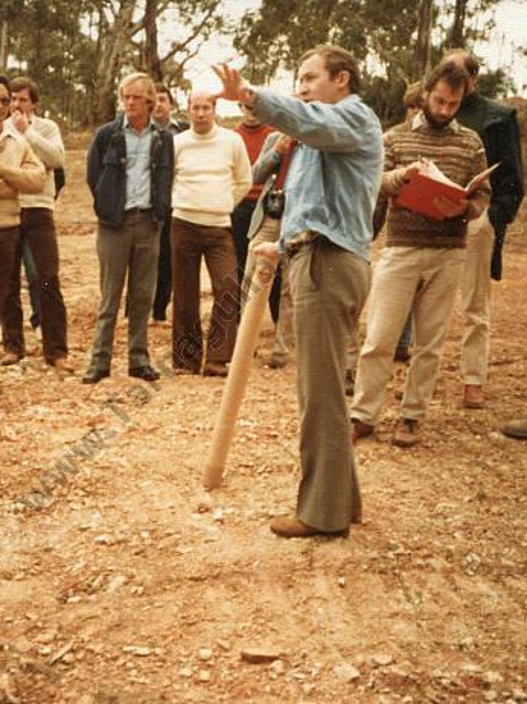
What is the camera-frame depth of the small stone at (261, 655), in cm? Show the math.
Edges: (239, 656), (281, 656)
Actual span parallel to the image plane ≈ 15.1 cm
Apparent span = 281 − 239 = 42 px
Focal length ≈ 830 px
Depth = focal length × actual span ÷ apparent span = 830 × 15.1 ÷ 42 = 298.4 cm
